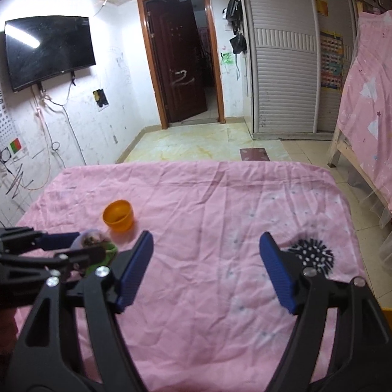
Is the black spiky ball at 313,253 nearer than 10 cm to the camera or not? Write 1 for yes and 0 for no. 0
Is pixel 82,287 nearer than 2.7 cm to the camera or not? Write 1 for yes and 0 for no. 0
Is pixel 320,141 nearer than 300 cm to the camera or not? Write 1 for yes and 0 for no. 1
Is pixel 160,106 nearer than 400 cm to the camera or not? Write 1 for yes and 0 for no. 1
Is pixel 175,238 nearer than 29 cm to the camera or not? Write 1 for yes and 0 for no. 1
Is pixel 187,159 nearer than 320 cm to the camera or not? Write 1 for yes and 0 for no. 1
